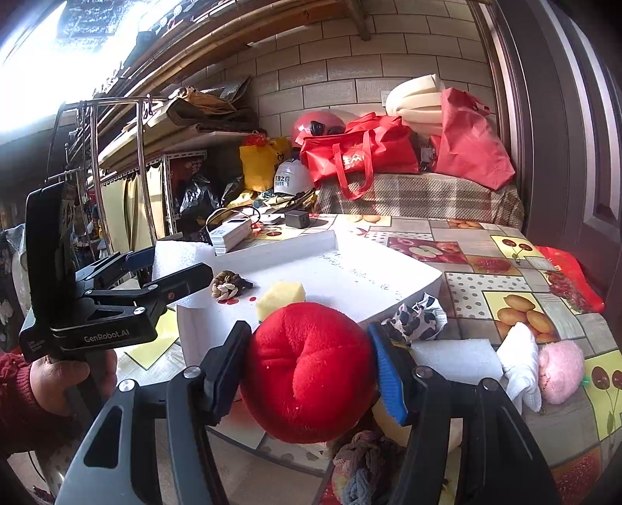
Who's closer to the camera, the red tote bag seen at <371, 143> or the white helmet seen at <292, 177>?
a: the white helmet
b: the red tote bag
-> b
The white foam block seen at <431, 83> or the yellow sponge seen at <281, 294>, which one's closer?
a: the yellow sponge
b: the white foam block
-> a
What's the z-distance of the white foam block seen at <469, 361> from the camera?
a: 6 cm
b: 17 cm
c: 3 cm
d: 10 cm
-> b
